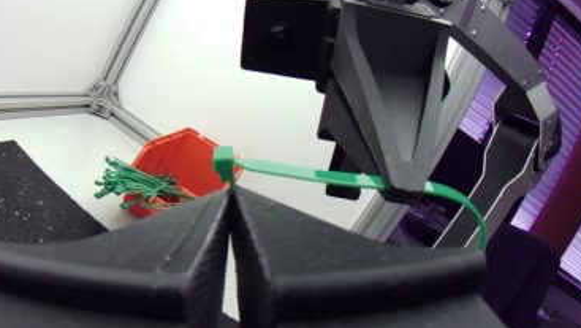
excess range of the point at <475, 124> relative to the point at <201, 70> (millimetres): 1497
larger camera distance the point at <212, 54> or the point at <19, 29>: point at <212, 54>
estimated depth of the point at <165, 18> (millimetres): 773
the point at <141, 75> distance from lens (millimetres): 806
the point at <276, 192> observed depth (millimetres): 821
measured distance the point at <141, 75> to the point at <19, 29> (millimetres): 356
